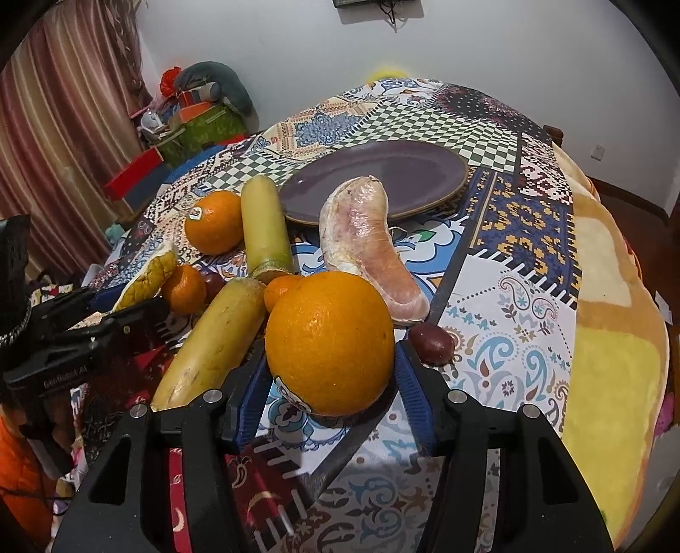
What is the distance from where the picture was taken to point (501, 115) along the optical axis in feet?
1.14

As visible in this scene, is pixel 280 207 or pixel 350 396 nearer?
pixel 350 396

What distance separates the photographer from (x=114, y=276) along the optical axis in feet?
0.99

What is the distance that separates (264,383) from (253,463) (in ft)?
0.16

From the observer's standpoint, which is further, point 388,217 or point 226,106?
point 226,106

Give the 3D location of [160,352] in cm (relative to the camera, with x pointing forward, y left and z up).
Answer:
(16.3, 12.9, -5.2)

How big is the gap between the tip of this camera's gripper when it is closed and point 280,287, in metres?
0.06

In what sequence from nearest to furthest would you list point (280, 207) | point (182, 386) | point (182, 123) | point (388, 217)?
1. point (182, 386)
2. point (388, 217)
3. point (280, 207)
4. point (182, 123)

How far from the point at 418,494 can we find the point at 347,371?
2.59 inches

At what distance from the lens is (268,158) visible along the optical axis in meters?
0.37

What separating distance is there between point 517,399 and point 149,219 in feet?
1.72

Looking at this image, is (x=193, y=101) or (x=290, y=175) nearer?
(x=290, y=175)

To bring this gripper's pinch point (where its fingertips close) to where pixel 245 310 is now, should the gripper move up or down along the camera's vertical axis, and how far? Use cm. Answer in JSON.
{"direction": "up", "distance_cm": 1.9}

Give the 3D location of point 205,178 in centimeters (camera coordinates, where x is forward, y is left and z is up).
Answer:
(38.1, 21.3, 17.4)

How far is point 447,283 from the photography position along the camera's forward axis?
0.15 meters

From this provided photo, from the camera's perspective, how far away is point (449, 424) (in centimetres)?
6.3

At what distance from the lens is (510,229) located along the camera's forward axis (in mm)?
166

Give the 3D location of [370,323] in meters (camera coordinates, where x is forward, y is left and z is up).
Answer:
(0.096, -0.014, -0.015)

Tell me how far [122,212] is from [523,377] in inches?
52.36

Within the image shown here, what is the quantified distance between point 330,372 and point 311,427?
0.163 ft

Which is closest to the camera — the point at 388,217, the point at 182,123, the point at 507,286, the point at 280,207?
the point at 507,286

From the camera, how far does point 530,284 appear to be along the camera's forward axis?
0.445ft

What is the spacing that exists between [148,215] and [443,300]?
474mm

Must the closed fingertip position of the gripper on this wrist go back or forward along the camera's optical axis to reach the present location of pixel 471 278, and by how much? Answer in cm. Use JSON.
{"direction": "forward", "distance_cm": 2.0}

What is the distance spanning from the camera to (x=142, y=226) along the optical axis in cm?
36.7

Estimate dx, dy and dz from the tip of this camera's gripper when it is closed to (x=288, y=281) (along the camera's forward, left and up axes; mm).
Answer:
(31, 28, 37)

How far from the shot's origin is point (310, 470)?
0.314 feet
